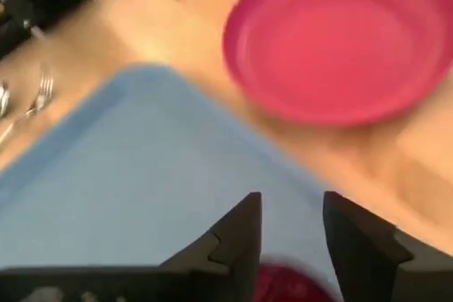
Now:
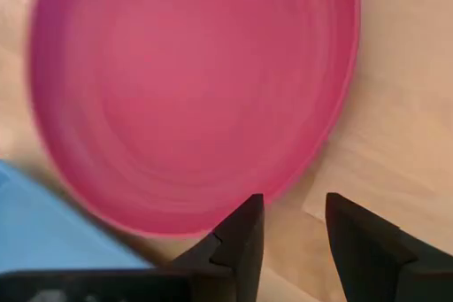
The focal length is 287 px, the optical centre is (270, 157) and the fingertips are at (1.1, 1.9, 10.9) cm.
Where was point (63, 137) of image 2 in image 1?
[238, 40]
